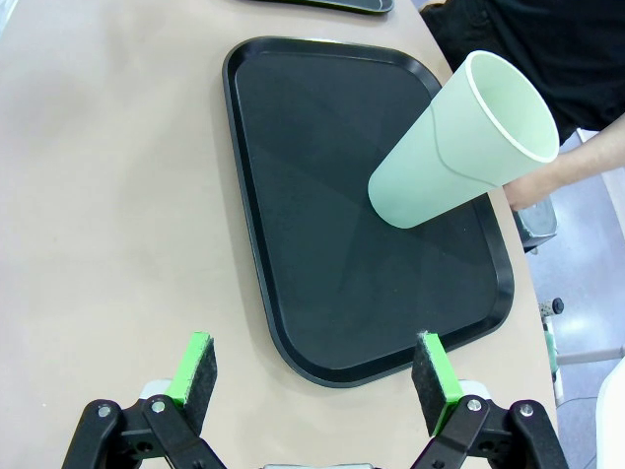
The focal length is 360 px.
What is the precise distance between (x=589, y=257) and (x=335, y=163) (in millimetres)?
2262

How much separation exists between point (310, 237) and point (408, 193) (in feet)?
0.290

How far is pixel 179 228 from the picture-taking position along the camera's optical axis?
0.266 meters

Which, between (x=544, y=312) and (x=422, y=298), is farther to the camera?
(x=544, y=312)

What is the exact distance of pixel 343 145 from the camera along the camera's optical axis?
1.104ft

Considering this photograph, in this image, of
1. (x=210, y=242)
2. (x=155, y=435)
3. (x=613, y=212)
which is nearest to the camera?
(x=155, y=435)

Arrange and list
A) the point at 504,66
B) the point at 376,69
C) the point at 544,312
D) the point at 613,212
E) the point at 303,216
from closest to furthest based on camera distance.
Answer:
the point at 504,66 → the point at 303,216 → the point at 376,69 → the point at 544,312 → the point at 613,212

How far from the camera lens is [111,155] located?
10.46 inches

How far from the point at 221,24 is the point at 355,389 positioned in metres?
0.399

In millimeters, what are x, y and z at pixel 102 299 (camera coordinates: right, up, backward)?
(-157, -47, -230)

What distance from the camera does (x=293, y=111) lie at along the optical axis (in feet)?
1.086

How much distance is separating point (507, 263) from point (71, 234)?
16.49 inches

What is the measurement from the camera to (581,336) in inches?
60.59

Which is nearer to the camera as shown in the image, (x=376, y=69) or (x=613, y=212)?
(x=376, y=69)

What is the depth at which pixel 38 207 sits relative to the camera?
232mm

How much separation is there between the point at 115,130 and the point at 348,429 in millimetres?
322

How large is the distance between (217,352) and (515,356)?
306 millimetres

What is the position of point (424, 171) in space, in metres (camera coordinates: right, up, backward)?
(0.081, 0.045, -0.246)

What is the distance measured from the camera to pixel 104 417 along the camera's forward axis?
7.8 centimetres

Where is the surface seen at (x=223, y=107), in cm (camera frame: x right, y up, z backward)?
(-8.3, 11.9, -31.2)

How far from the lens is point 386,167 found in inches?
11.62

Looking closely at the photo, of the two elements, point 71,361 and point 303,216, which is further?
point 303,216

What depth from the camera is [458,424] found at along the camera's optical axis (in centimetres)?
7.7
